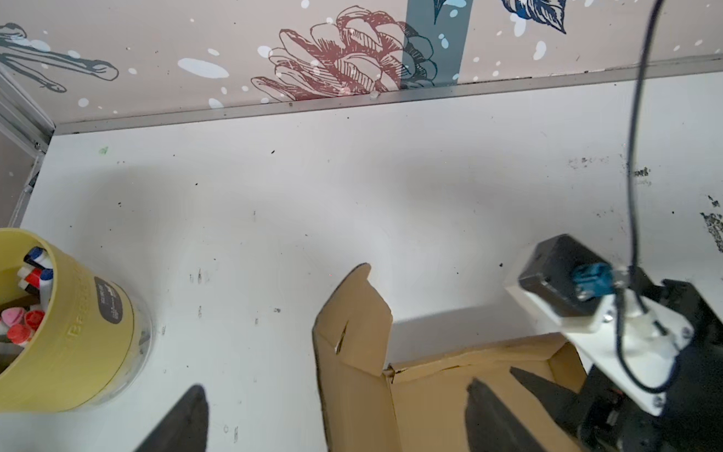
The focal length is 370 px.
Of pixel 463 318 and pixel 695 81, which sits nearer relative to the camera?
pixel 463 318

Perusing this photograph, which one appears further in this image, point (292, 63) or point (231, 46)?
point (292, 63)

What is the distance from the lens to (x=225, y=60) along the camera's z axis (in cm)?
47.4

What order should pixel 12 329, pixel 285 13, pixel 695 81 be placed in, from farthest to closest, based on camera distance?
1. pixel 695 81
2. pixel 285 13
3. pixel 12 329

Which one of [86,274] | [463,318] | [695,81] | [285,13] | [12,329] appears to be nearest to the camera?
[12,329]

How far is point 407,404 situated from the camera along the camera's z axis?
0.370 metres

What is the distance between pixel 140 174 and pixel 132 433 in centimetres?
28.0

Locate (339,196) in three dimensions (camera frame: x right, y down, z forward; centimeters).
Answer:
(-2.9, -3.6, 45.8)

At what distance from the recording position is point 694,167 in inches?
19.02

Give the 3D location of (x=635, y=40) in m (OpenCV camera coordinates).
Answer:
(0.393, -0.252, 0.542)

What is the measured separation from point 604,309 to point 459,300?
0.211 metres

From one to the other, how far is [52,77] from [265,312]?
1.374 ft

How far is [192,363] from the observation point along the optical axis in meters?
0.378

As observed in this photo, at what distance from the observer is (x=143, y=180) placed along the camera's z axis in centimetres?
46.2

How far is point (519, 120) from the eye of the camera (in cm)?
50.9

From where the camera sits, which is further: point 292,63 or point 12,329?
point 292,63

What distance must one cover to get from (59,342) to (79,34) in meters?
0.363

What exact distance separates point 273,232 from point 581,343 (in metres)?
0.319

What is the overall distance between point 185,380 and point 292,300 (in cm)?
12.5

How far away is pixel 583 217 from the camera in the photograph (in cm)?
45.4

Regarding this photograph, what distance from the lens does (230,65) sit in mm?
482

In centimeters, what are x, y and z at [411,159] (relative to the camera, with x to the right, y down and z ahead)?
(6.3, -8.3, 48.2)

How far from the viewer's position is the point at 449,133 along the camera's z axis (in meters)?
0.500
